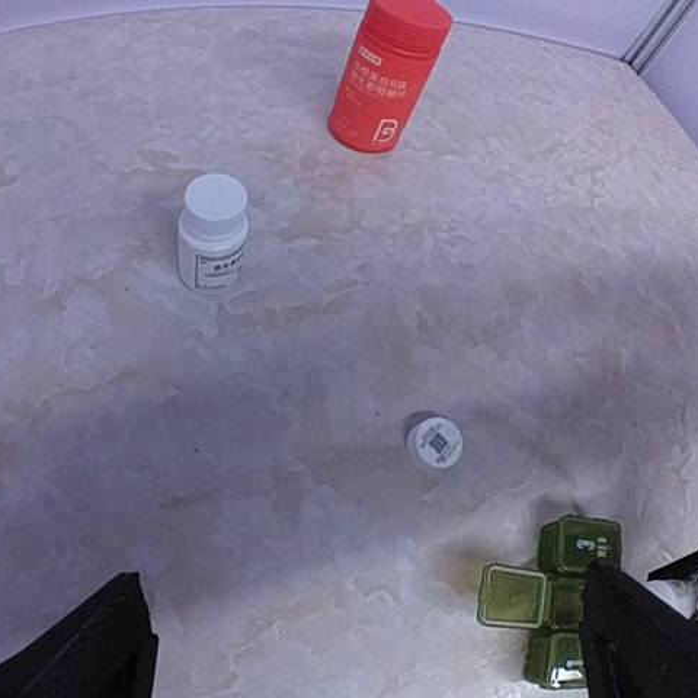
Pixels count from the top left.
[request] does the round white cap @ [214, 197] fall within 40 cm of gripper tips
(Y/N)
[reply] Y
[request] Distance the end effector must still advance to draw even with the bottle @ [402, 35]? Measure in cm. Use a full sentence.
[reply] In the gripper's forward direction, the gap from the tips to the bottle @ [402, 35] measures 24.4 cm.
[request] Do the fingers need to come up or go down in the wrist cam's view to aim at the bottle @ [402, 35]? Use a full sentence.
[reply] Pointing the TCP at the bottle @ [402, 35] means moving it in the image up.
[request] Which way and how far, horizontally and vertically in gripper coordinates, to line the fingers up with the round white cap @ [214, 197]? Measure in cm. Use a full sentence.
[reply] In the gripper's own frame, pointing the fingers straight at the round white cap @ [214, 197] calls for a shift of 6.4 cm left and 5.4 cm up.
